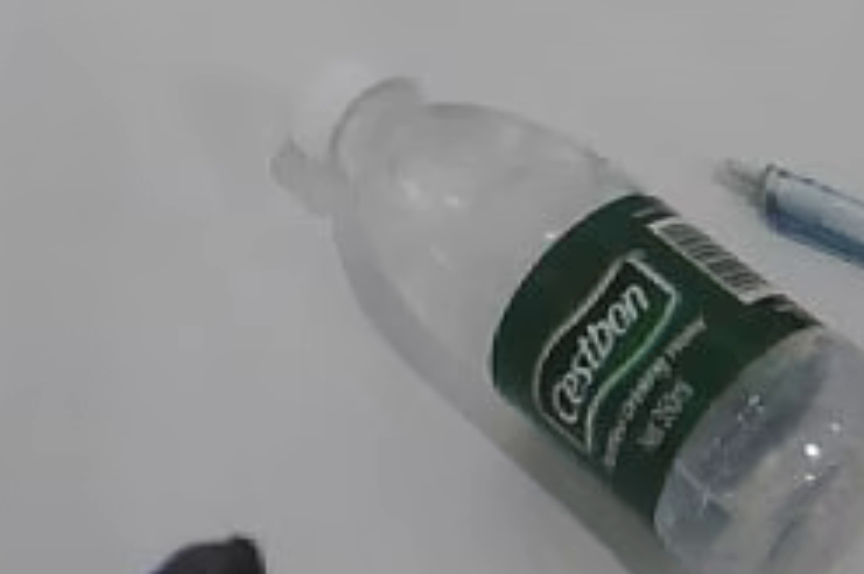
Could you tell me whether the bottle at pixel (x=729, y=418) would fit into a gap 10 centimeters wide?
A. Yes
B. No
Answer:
A. Yes
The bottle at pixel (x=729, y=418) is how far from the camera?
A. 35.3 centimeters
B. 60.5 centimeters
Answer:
A. 35.3 centimeters
